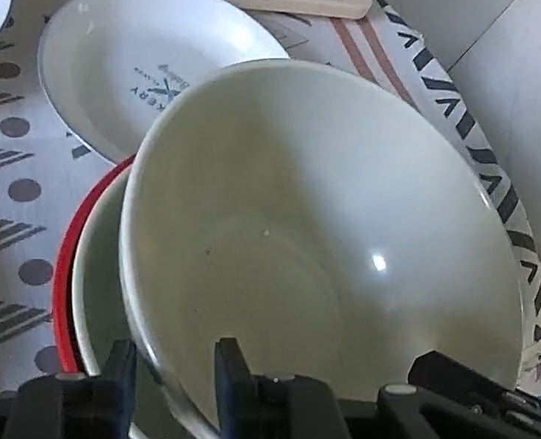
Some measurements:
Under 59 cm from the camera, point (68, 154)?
Yes.

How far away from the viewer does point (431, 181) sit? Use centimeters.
22

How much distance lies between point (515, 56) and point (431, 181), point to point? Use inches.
38

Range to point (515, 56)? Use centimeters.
102

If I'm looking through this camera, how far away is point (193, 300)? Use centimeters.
20

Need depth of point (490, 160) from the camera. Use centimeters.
49

